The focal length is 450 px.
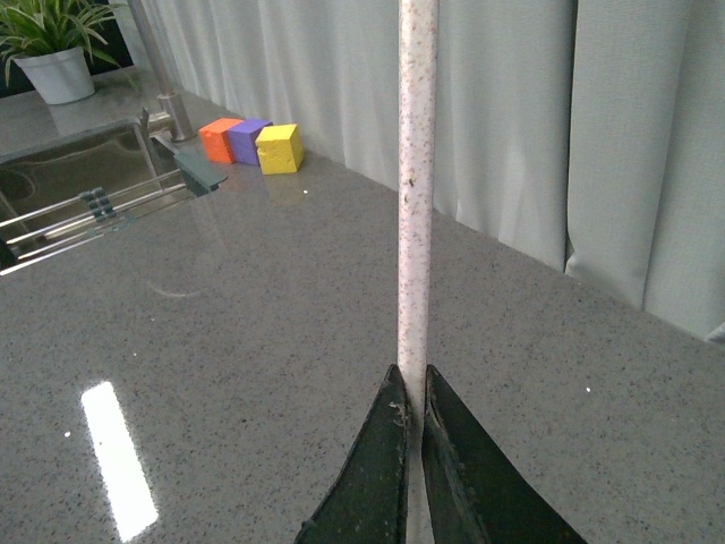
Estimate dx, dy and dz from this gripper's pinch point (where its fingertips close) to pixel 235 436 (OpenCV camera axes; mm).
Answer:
(-113, 108, 267)

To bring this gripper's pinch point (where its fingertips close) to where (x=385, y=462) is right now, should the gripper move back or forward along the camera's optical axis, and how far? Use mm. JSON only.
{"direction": "back", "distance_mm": 31}

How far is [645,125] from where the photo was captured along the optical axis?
1.132 feet

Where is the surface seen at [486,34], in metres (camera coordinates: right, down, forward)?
(0.118, -0.232, 0.427)

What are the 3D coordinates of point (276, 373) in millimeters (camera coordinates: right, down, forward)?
(-80, 89, 417)

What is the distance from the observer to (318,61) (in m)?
0.69

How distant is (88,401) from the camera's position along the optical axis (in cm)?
41.7

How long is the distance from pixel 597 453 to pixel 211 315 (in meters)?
0.39

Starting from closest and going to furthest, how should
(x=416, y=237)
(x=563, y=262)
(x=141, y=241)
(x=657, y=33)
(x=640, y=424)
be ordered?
(x=416, y=237) < (x=657, y=33) < (x=640, y=424) < (x=563, y=262) < (x=141, y=241)

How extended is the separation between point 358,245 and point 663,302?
13.04 inches

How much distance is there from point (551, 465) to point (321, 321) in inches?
9.72

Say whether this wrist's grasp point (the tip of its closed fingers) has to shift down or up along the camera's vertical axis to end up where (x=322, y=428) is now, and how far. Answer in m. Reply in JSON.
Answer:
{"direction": "down", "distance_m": 0.100}

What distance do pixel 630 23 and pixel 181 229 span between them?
1.910ft

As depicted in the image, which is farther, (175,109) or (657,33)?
(175,109)

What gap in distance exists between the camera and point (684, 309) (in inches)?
16.10

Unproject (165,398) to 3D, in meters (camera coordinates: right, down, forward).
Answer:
(-0.180, 0.110, 0.409)

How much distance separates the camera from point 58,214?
0.81m

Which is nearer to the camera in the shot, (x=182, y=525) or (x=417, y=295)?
(x=417, y=295)

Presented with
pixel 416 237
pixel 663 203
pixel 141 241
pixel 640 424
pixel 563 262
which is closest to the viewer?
pixel 416 237

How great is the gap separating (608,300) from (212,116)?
93.8 centimetres

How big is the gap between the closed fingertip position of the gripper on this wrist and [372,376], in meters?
0.31

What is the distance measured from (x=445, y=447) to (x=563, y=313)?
16.01 inches

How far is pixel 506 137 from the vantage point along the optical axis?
0.47m

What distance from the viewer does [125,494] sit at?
0.34m

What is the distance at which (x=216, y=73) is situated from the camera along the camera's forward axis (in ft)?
3.41

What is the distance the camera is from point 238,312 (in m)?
0.49

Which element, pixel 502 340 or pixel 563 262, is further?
pixel 563 262
